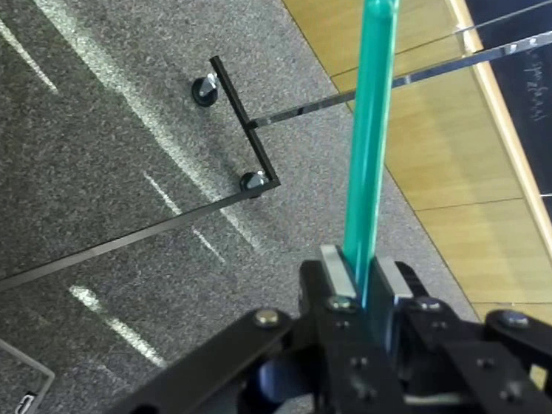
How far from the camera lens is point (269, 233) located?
2029mm

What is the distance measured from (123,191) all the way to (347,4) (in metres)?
1.344

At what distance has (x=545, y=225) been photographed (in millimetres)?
2926

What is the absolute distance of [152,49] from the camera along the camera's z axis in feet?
5.454

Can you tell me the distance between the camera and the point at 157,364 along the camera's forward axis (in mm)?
1521

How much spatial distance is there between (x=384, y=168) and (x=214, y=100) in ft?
4.855

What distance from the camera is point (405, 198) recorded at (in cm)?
312.2

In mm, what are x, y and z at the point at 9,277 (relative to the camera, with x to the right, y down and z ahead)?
(-632, 167, 1166)

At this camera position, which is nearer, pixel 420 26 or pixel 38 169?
pixel 38 169

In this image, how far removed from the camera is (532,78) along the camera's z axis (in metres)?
2.256

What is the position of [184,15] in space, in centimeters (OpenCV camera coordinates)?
(-32.8, -67.9, 180.3)

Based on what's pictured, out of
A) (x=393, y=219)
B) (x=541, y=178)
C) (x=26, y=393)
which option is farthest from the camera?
(x=393, y=219)

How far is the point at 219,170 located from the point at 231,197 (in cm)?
18.9

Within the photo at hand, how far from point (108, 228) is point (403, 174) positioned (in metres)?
1.972

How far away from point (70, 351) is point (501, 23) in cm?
201.4

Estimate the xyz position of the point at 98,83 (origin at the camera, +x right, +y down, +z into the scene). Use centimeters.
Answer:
(-52.6, -36.4, 148.3)

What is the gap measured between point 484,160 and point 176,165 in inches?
67.91

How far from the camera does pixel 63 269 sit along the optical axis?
132.2 cm

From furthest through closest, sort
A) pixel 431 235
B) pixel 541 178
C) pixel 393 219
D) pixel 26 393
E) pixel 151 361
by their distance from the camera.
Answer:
pixel 431 235
pixel 393 219
pixel 541 178
pixel 151 361
pixel 26 393

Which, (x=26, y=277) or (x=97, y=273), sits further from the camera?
(x=97, y=273)

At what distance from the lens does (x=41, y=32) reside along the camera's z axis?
135.8 centimetres

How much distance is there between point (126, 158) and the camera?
1.527 metres

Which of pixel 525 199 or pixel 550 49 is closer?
pixel 550 49
